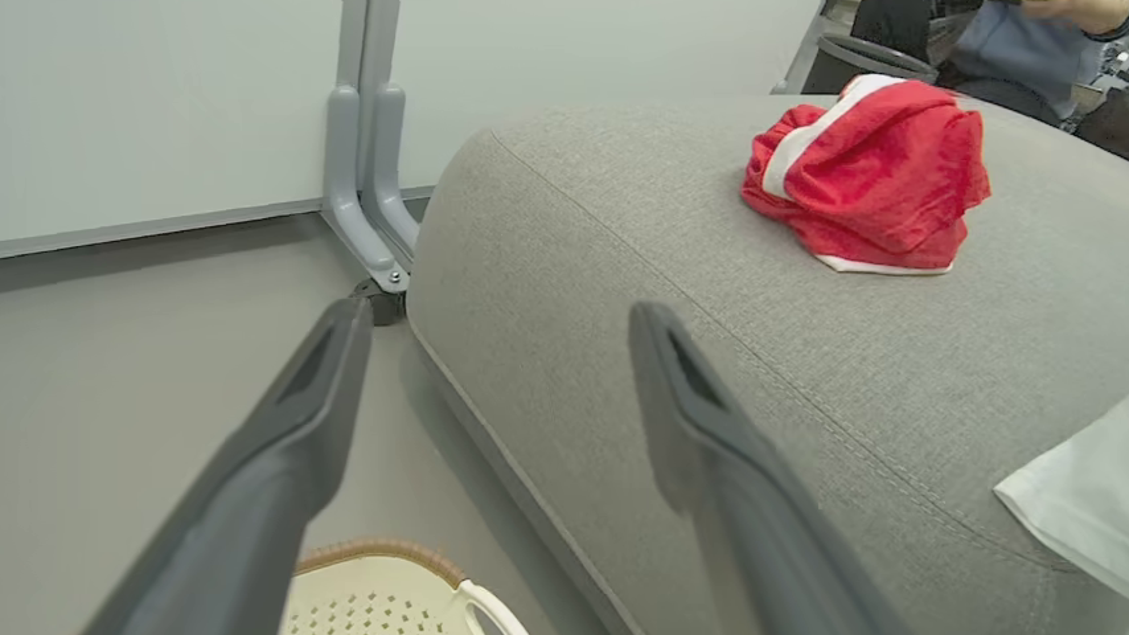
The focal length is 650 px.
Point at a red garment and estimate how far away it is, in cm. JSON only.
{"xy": [865, 173], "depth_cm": 41.9}
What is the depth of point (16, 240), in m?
0.687
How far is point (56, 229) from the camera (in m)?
0.706
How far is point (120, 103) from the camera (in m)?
0.672
